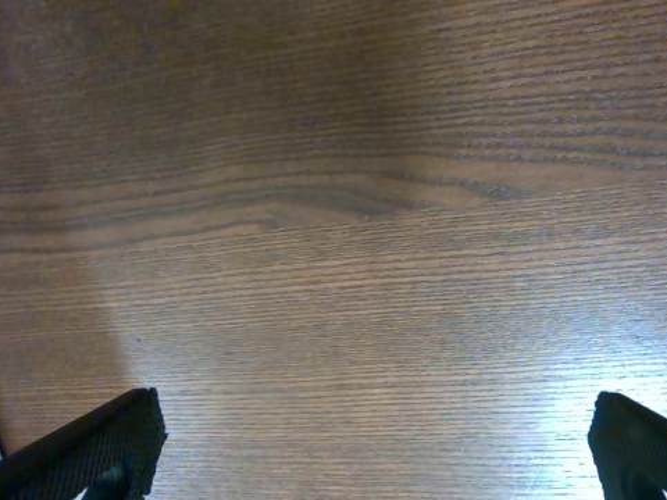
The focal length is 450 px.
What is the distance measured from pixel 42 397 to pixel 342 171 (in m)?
0.190

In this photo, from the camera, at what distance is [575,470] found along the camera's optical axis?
0.585 ft

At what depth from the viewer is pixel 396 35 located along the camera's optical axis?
6.68 inches

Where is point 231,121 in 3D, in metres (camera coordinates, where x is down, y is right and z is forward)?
(-0.053, -0.042, 0.191)

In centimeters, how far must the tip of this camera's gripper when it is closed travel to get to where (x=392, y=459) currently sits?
11.9

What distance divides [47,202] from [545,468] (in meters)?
0.250

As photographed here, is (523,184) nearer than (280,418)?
Yes

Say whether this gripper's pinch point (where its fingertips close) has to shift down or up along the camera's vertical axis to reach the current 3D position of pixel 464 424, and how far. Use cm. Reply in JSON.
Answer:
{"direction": "down", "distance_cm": 4.0}

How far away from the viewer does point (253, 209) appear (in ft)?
0.639

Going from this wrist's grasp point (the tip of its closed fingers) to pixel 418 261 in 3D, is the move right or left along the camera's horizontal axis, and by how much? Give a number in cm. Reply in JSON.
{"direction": "right", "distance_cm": 2.7}

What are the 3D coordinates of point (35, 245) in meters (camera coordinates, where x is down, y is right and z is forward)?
(-0.002, -0.139, 0.223)

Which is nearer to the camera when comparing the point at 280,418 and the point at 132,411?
the point at 132,411

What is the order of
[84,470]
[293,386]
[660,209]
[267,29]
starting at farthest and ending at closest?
[293,386] > [267,29] > [660,209] > [84,470]

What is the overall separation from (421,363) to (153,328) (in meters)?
0.123

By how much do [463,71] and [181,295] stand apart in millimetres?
153

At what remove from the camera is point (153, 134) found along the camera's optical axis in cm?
20.0

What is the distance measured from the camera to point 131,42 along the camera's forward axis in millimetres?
196

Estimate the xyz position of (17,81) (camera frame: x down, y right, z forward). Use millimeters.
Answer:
(-75, -140, 212)

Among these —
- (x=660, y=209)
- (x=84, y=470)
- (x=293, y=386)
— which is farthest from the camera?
(x=293, y=386)

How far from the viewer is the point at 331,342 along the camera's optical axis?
0.642 ft

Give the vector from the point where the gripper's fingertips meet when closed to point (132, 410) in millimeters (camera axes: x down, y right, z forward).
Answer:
(-4, -46, -6)

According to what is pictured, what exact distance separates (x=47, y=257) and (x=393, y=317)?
16.5 cm

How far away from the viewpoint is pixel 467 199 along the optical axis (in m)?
0.172

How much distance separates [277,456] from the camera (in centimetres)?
21.1

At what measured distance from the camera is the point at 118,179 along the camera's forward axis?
0.208m

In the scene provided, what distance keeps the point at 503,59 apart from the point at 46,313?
0.769ft
